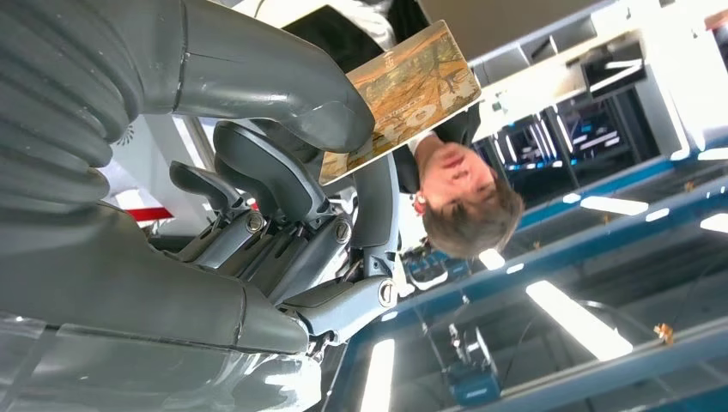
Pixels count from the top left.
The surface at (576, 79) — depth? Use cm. 274.5cm.
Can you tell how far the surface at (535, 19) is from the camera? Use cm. 29.3cm.
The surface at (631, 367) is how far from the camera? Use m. 2.046m.
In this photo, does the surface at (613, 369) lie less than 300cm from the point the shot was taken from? Yep.
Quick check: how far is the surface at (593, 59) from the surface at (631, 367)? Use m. 2.077m.
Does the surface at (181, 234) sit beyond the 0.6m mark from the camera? Yep.
